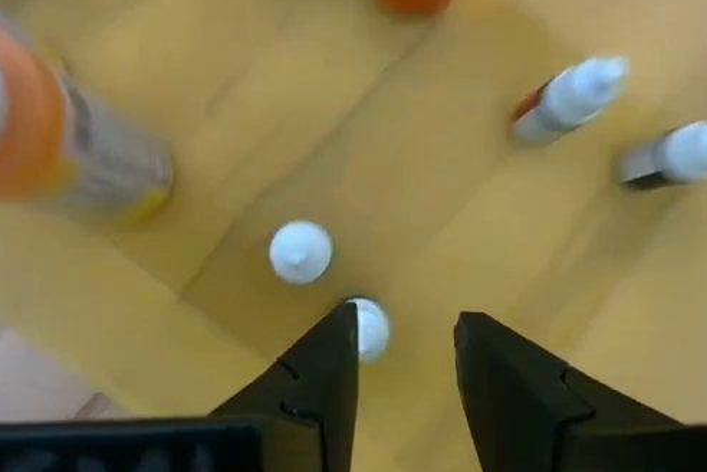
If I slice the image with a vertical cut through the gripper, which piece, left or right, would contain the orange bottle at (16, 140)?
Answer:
Left
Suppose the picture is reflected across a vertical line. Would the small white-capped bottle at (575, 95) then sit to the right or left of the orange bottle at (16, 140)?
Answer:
Left
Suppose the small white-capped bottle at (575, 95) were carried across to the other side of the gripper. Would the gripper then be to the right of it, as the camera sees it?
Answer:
Yes
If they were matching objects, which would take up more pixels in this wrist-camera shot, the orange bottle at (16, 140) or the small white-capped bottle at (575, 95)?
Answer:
The orange bottle
